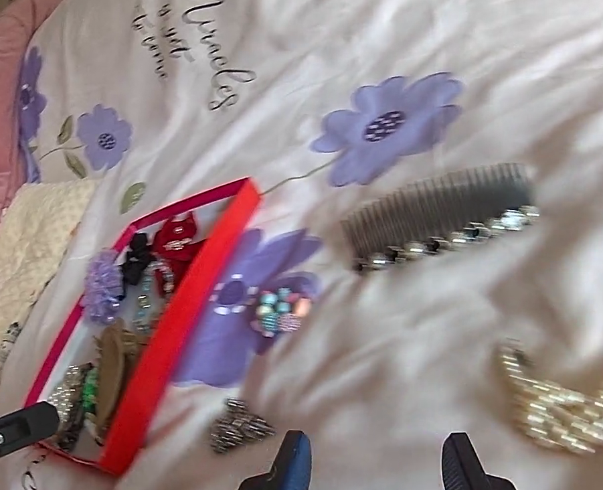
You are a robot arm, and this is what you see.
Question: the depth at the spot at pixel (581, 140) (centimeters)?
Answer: 23.5

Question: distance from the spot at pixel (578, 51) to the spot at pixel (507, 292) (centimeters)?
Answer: 31.3

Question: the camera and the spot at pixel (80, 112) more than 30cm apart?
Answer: Yes.

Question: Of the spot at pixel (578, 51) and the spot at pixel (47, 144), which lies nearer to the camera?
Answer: spot at pixel (578, 51)

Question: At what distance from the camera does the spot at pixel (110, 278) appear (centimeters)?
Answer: 38.7

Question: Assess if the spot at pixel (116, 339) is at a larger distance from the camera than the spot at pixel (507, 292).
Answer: Yes.

